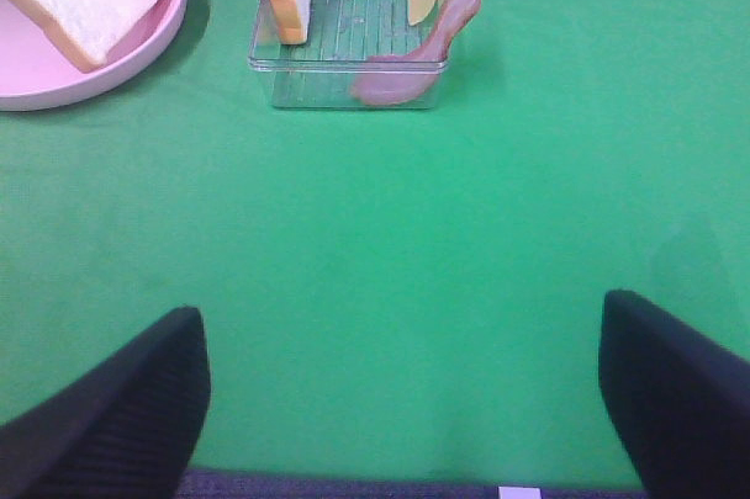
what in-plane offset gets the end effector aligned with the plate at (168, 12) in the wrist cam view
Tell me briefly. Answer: The move is 16.7 cm left and 2.3 cm up.
